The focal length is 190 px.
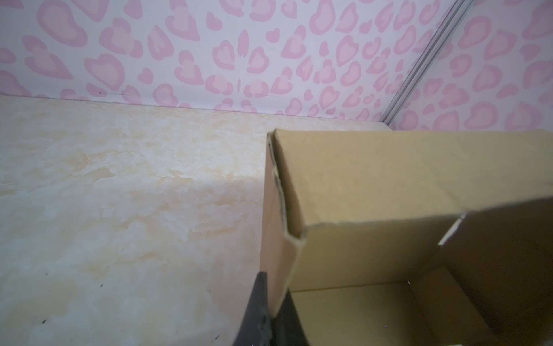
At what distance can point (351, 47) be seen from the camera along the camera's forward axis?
563mm

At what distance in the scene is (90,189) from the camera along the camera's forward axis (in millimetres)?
299

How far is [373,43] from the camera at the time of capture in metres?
0.573

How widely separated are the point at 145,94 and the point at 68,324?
0.461 metres

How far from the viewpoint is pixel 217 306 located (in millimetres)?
235

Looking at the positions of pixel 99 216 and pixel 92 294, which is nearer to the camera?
pixel 92 294

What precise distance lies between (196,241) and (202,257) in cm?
2.4

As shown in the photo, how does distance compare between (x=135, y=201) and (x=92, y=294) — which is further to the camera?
(x=135, y=201)

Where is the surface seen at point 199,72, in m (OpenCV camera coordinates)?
(-0.179, -0.241, 0.497)

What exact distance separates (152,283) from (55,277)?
0.335 feet

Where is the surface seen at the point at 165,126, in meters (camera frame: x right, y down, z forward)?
(-0.237, -0.099, 0.441)

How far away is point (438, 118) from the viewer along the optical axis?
63.4 centimetres

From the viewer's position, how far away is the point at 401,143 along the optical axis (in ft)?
0.287

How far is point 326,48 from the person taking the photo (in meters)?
0.545

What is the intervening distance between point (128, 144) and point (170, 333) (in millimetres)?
322

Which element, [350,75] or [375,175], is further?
[350,75]

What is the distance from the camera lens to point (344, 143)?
0.272 feet
